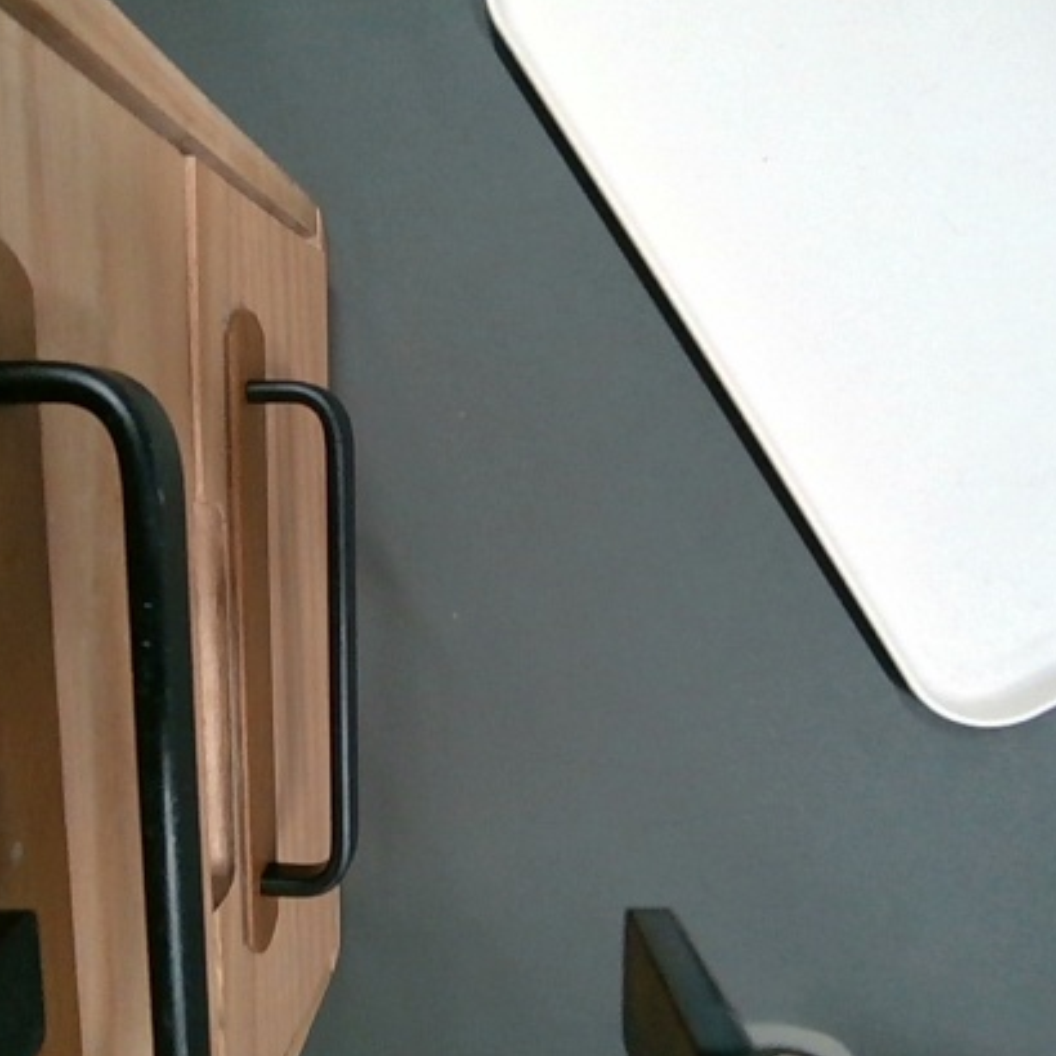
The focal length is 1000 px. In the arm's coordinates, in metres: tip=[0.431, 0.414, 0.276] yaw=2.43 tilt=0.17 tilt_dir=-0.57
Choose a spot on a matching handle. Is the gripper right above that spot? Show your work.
Matching handle: pixel (287, 876)
Where the gripper would land: (474, 608)
Error right in the image ~ -0.050 m
Error up in the image ~ -0.067 m
Image right, in the arm's axes = (cos(yaw), sin(yaw)) = (cos(2.43), sin(2.43)) = (-0.757, 0.653)
Image up, in the arm's axes = (-sin(yaw), cos(yaw)) = (-0.653, -0.757)
Move = error right * image right + error up * image up = -0.050 * (-0.757, 0.653) + (-0.067) * (-0.653, -0.757) = (0.082, 0.018) m
New position = tip + move = (0.431, 0.414) + (0.082, 0.018) = (0.513, 0.432) m
Length of the move = sqrt(0.082**2 + 0.018**2) = 0.084 m
Lined up (within 0.02 m)? 0.084 >= 0.02, so no
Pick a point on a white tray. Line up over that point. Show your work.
White tray: pixel (900, 189)
Where the gripper would land: (474, 608)
Error right in the image ~ 0.167 m
Error up in the image ~ 0.168 m
Image right, in the arm's axes = (cos(yaw), sin(yaw)) = (cos(2.43), sin(2.43)) = (-0.757, 0.653)
Image up, in the arm's axes = (-sin(yaw), cos(yaw)) = (-0.653, -0.757)
Move = error right * image right + error up * image up = 0.167 * (-0.757, 0.653) + 0.168 * (-0.653, -0.757) = (-0.236, -0.018) m
New position = tip + move = (0.431, 0.414) + (-0.236, -0.018) = (0.195, 0.396) m
Length of the move = sqrt((-0.236)**2 + (-0.018)**2) = 0.237 m
Lined up before the move (within 0.02 m)? 0.237 >= 0.02, so no
